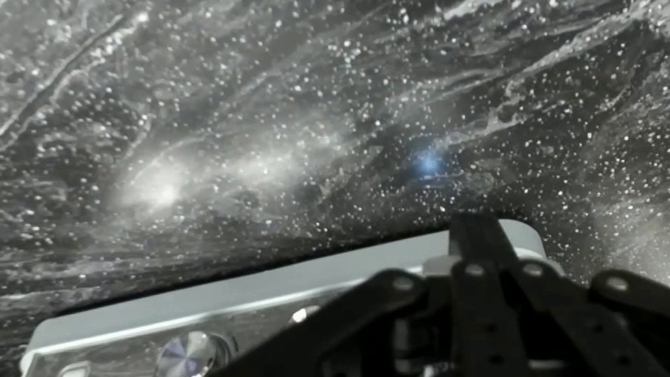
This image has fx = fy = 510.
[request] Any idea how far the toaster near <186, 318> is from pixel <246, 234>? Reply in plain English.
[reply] 4.9 centimeters
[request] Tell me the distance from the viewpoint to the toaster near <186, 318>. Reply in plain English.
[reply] The depth is 25.4 centimeters.
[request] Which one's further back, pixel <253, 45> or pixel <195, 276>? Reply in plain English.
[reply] It would be pixel <195, 276>.
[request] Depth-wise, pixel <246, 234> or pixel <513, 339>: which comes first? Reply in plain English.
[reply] That would be pixel <513, 339>.
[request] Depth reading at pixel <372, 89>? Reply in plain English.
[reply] 20.1 centimeters.
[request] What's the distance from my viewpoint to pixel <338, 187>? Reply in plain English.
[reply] It's about 23.6 centimeters away.
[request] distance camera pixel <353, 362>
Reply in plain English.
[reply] Depth: 10.3 centimeters.
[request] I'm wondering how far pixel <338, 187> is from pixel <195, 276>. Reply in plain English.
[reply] 9.7 centimeters or so.
